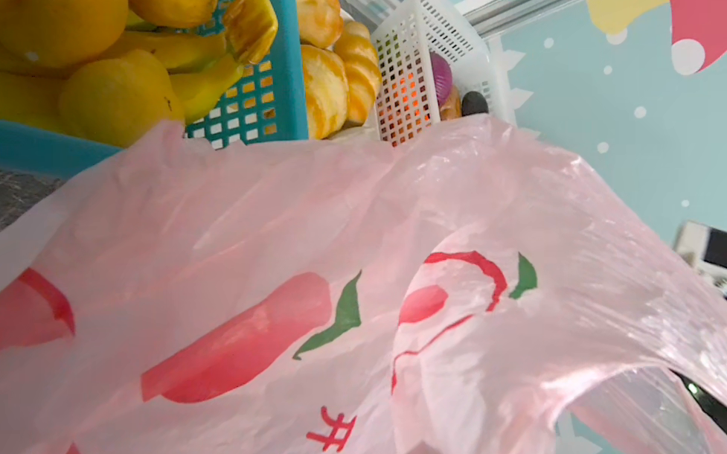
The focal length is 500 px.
Query: Checking: how far is the point at (509,2) from my camera right now (centimetres)?
Result: 72.9 centimeters.
Query: Which of these two is further from the camera: the point at (449,52), the point at (79,95)?
Result: The point at (449,52).
Query: how far away is the point at (691,163) from the camera in this shot
In centimetres, please.
Result: 59.3 centimeters.
Query: The point at (691,163) is how far from the point at (219,54) (centimetres)?
Result: 57.7 centimeters.
Query: The point at (177,53) — depth (centimetres)?
Result: 33.6 centimeters.
Query: Which one is farther, camera-wise: the point at (75,43) or the point at (219,54)?
Result: The point at (219,54).
Query: Judging from the image, how far is the point at (75,43) from the point at (449,52) (centimetres)?
Result: 56.1 centimeters.
